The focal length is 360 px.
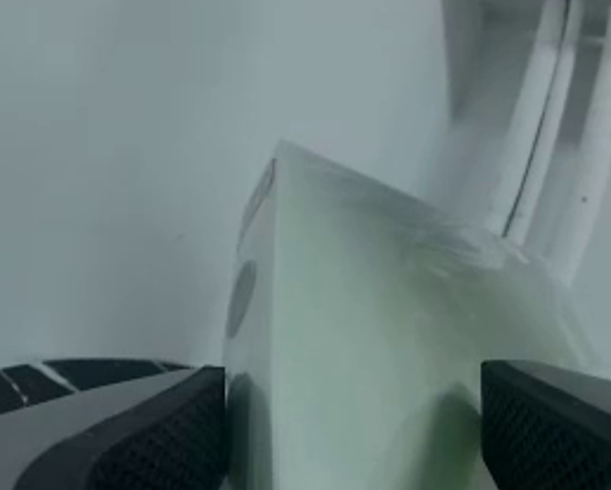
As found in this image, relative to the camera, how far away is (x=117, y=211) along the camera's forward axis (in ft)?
1.598

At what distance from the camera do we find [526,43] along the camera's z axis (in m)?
0.953

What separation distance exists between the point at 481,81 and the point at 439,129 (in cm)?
24.6

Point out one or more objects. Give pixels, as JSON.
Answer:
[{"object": "box", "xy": [365, 370]}]

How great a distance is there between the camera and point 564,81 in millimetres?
703

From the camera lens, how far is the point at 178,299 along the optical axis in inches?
24.04

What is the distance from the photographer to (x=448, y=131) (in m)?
1.095

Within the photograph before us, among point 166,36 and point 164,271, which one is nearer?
point 166,36

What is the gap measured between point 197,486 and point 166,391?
0.99 inches

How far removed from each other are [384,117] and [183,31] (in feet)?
1.782

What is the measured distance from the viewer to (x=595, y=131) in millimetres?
648

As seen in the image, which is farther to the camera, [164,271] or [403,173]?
[403,173]

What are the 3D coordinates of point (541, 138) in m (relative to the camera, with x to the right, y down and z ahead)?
(0.572, -0.249, 0.732)

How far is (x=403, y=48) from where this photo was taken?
0.794m

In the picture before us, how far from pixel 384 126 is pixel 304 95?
0.292 metres

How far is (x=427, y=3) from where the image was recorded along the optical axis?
793 millimetres

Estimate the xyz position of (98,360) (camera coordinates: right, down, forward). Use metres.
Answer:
(-0.325, 0.187, 0.527)

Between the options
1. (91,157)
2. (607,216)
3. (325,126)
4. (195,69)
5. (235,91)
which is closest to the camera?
(91,157)
